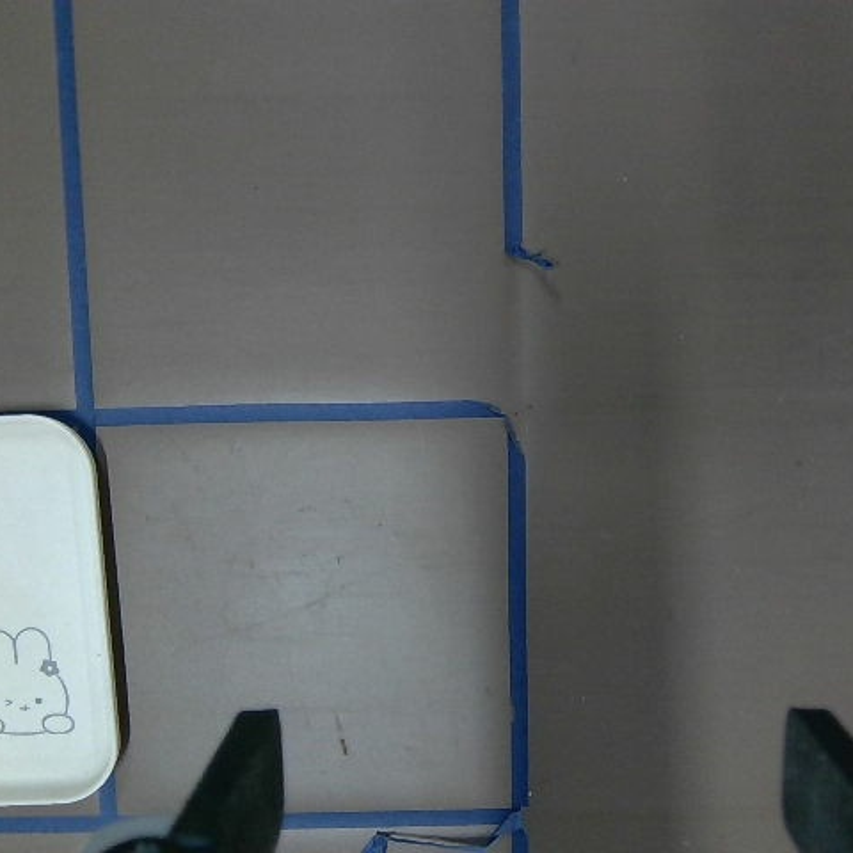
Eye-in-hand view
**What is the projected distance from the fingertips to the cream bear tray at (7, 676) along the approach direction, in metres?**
0.302 metres

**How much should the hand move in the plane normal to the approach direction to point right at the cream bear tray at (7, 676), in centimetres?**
left by 28.3 centimetres / down by 11.7 centimetres

